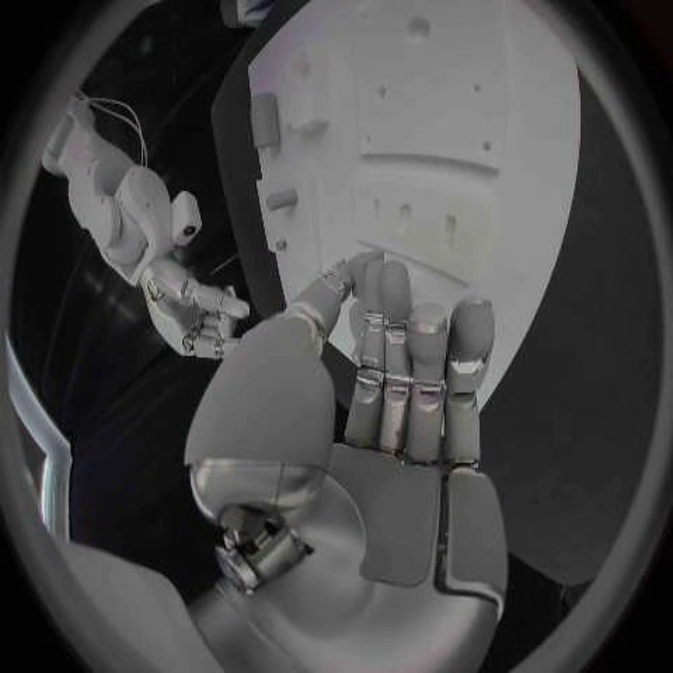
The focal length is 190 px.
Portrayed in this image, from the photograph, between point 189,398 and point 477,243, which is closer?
point 477,243

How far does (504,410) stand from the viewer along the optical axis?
0.450ft

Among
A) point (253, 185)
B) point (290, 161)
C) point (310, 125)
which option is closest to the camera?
point (310, 125)

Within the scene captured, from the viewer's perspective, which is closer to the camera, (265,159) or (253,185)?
(265,159)

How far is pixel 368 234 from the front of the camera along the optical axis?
0.175 meters

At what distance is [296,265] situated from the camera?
30.4 centimetres

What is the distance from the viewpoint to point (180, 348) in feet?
0.710

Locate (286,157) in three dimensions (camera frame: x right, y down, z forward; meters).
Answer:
(-0.069, -0.198, 0.210)

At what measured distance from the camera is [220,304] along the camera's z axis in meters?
0.210

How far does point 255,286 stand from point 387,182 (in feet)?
1.825

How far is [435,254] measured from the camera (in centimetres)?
13.4

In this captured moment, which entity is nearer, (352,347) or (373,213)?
(373,213)

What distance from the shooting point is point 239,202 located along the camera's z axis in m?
0.419

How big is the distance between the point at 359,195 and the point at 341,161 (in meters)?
0.036

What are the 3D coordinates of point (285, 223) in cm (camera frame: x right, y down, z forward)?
(-7.8, -13.8, 26.0)

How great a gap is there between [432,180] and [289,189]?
0.568 ft

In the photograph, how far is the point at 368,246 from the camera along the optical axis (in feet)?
0.598

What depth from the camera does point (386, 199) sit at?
0.145 meters

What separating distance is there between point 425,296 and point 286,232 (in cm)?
21.6

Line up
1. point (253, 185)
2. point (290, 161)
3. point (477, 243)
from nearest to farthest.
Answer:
point (477, 243), point (290, 161), point (253, 185)

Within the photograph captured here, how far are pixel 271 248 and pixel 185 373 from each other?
1.114 meters

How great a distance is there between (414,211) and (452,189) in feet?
0.111

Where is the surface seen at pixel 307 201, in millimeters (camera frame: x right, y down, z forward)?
(-37, -135, 210)
